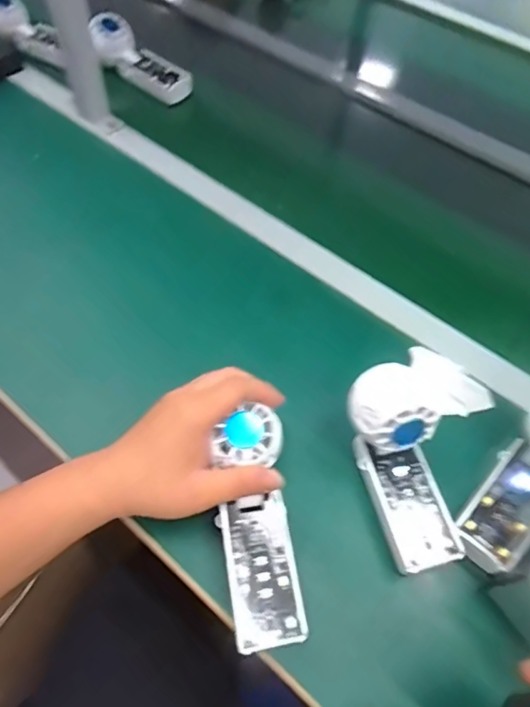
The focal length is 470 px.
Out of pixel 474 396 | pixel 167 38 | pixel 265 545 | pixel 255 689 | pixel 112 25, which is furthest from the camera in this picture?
pixel 167 38

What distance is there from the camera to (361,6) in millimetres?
965

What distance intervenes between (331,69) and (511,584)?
1.086 m

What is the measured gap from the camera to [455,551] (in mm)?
339

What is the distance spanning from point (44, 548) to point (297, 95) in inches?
46.48

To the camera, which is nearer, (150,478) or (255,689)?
(150,478)

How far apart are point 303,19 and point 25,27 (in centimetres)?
54.6

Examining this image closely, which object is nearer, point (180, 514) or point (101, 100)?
point (180, 514)

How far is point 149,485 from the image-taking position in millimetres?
333

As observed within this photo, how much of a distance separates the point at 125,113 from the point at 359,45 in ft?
1.956

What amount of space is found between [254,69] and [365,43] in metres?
0.298

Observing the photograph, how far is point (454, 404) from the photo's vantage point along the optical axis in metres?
0.426

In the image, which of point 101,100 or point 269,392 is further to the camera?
point 101,100

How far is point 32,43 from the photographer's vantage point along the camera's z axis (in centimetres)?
72.5

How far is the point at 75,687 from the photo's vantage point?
0.556m

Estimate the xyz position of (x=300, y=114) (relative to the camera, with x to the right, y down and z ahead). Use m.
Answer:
(0.091, -0.605, 1.213)

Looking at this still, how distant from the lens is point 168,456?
335 mm

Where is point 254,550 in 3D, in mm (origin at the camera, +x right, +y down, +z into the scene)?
(-8, 138, 328)

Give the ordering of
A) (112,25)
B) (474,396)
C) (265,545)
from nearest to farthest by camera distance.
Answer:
1. (265,545)
2. (474,396)
3. (112,25)

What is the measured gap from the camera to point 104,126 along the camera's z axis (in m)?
0.611

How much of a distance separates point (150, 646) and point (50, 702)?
12.2cm

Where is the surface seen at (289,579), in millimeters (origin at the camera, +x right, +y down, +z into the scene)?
(17, 156, 323)

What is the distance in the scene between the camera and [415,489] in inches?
14.31
